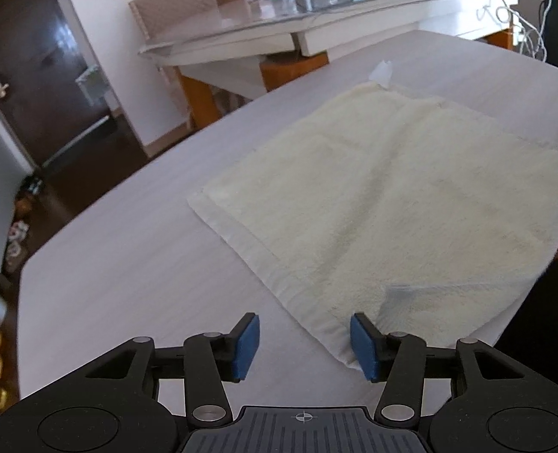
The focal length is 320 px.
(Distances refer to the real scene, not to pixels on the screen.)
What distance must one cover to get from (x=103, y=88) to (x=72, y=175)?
2.409 feet

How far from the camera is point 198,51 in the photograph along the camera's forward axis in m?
0.47

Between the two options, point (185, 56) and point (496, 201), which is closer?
point (496, 201)

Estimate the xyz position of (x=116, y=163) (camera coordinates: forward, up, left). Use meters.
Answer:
(1.965, 0.440, 1.112)

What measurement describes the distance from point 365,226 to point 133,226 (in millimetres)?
215

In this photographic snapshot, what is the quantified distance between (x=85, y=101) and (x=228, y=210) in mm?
3133

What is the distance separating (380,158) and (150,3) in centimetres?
156.4

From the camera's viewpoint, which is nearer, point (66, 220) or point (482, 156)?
point (482, 156)

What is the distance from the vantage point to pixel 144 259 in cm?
25.3

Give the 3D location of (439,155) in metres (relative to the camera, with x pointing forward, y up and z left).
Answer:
(0.241, 0.062, -0.133)

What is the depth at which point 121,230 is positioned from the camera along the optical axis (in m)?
0.29

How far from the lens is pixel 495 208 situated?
18.9 cm

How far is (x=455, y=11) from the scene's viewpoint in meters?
0.52

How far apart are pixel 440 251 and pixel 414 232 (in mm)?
22

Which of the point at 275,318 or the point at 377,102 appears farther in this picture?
the point at 377,102

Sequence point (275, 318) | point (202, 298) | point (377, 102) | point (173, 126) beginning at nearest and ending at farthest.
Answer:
point (275, 318), point (202, 298), point (377, 102), point (173, 126)

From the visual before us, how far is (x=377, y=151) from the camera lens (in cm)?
26.4

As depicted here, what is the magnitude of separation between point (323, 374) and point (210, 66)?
68.0 cm

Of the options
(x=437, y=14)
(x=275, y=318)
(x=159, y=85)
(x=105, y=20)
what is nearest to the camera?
(x=275, y=318)

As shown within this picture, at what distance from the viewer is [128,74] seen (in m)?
1.48

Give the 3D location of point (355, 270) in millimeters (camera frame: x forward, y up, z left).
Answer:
(191, -27, -46)

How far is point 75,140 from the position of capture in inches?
103.73

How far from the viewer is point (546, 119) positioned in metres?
0.24
